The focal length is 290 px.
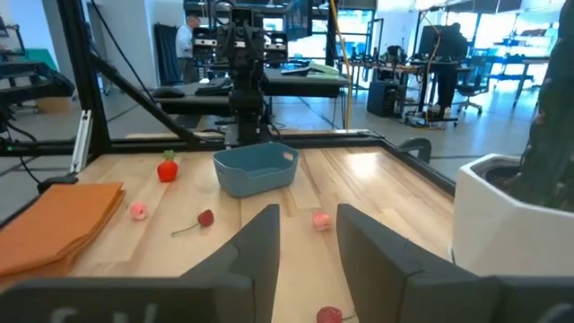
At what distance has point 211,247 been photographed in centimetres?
38.6

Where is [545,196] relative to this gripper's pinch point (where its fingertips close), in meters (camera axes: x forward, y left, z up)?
(0.136, -0.211, -0.010)

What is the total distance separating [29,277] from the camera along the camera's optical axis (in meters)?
0.322

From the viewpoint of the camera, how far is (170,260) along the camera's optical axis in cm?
36.0

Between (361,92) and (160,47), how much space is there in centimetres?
378.1

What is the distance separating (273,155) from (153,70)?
17.806 ft

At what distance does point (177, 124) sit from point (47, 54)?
5328mm

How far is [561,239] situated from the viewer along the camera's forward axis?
0.724 feet

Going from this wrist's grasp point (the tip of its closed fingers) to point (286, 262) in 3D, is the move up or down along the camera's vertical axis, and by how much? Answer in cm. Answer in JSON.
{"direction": "down", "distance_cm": 10.4}

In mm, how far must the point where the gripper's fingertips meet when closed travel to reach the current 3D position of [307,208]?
384

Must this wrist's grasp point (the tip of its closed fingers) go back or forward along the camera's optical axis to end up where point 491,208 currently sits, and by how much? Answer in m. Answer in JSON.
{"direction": "forward", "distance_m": 0.145}

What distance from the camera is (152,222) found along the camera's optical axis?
43.6 centimetres

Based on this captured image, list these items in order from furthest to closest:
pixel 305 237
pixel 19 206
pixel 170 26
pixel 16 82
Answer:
1. pixel 170 26
2. pixel 16 82
3. pixel 19 206
4. pixel 305 237

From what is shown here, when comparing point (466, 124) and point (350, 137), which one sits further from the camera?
point (466, 124)

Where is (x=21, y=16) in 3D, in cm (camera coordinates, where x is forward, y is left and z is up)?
(417.2, 378.3, 212.2)

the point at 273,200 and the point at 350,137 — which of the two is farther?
the point at 350,137

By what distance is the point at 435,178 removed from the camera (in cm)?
58.8

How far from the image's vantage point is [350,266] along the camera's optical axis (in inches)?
3.56

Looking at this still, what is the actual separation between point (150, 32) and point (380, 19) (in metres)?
3.867

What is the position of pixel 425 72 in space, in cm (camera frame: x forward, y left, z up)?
(396.0, -192.5, 125.3)

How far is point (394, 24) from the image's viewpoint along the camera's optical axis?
459.2 centimetres

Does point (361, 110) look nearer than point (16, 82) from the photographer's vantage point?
No

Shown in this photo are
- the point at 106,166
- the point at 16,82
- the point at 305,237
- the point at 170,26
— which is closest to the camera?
the point at 305,237

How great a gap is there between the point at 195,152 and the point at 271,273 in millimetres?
691

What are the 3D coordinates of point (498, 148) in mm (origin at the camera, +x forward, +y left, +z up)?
(3404, -2518, 182)

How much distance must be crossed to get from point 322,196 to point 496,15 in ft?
18.538

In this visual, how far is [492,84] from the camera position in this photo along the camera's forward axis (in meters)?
5.241
